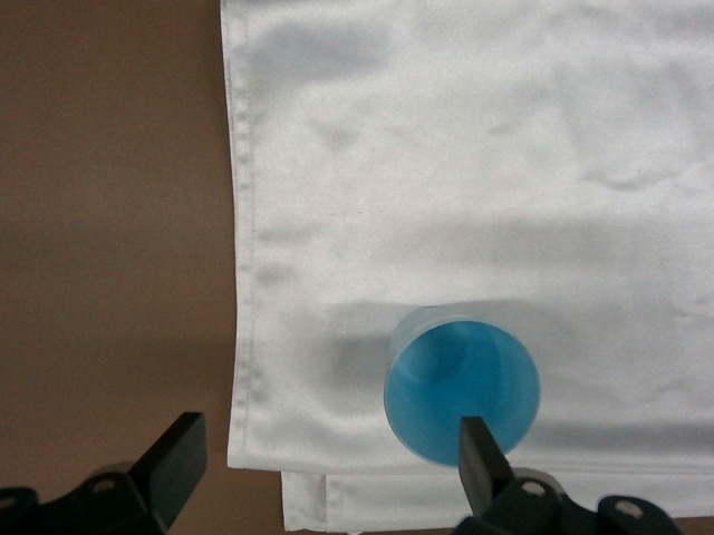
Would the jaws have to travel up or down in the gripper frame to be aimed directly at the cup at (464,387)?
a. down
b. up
a
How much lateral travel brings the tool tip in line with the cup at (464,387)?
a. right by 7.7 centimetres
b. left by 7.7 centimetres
a
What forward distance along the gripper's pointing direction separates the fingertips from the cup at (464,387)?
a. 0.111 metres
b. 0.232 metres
a
